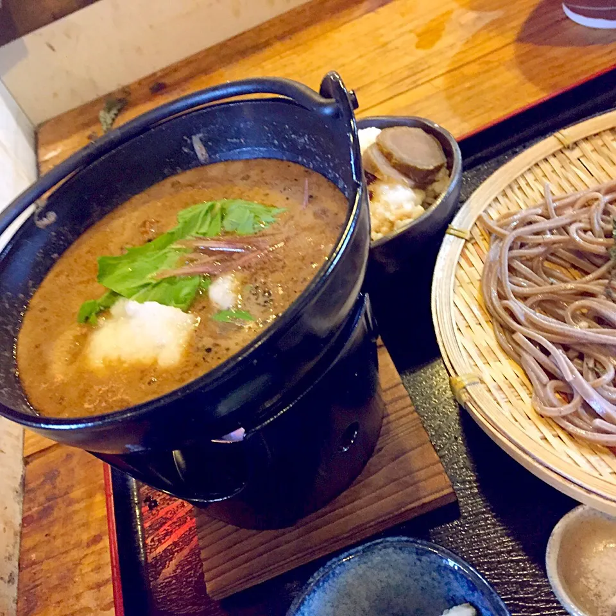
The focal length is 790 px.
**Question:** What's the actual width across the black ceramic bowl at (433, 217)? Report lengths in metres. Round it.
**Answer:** 0.08 metres

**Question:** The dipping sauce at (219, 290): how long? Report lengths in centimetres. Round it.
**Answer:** 16 centimetres

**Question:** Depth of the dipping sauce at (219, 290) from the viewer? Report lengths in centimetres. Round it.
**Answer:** 33 centimetres

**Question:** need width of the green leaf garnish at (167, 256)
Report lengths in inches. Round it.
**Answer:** 2 inches

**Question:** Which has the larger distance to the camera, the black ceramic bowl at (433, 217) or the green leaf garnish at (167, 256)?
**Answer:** the black ceramic bowl

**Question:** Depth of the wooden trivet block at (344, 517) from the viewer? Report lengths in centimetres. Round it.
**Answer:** 38 centimetres

